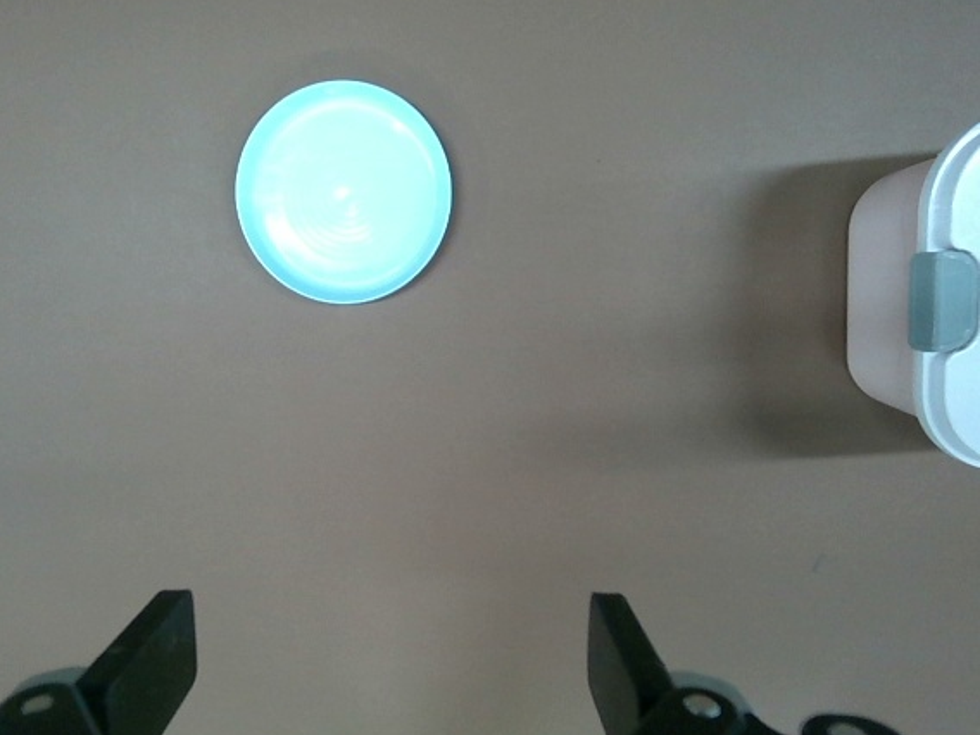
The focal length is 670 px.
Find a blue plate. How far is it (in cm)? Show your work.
Pixel: (345, 173)
Edges: (344, 81), (344, 302)
Size in the image = 302 − 81 = 221 px
Actual size ≈ 18.5 cm
Depth = focal length × actual size ÷ size in the image = 670 × 18.5 ÷ 221 = 56.1 cm
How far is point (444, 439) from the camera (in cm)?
61.4
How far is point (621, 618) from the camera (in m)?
0.135
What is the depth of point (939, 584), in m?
0.616
